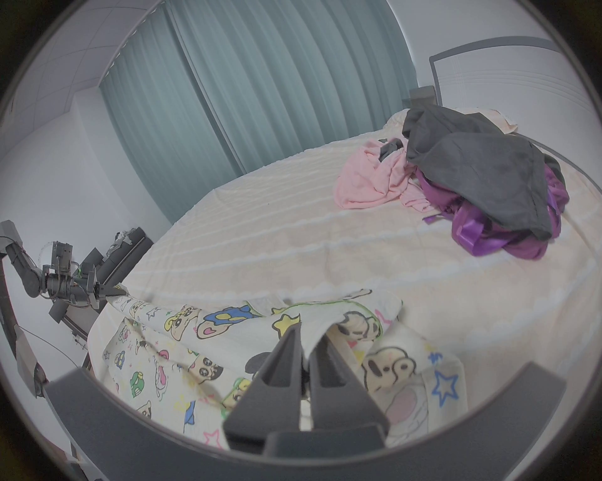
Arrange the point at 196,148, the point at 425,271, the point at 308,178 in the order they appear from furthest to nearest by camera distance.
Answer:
1. the point at 196,148
2. the point at 308,178
3. the point at 425,271

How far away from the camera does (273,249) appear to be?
27.6 centimetres

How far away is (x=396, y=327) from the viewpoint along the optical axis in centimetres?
11.2

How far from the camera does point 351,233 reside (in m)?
0.24

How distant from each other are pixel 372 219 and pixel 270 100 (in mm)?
1411

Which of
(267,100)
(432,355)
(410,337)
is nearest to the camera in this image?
(432,355)

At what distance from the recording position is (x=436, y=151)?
15.0 cm

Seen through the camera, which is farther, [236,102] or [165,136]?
[165,136]

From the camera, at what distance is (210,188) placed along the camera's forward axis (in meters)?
1.60

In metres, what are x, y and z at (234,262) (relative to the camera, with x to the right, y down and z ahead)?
(-0.124, 0.040, 0.291)

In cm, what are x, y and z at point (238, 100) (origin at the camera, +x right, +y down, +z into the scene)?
(-52.7, -118.9, 105.6)

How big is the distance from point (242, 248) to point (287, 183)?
325 mm

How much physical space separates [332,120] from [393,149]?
1154 millimetres

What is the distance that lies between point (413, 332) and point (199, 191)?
206.5 centimetres

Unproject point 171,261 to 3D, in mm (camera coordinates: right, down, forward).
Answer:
(-418, 65, 438)

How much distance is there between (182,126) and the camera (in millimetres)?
1181

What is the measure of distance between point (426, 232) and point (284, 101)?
4.679 feet

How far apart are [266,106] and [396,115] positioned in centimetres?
98.5

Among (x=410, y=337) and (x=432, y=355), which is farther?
(x=410, y=337)

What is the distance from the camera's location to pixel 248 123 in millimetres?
1182

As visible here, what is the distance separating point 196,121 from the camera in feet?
3.82

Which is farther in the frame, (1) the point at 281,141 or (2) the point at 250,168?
(2) the point at 250,168

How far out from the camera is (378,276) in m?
0.17
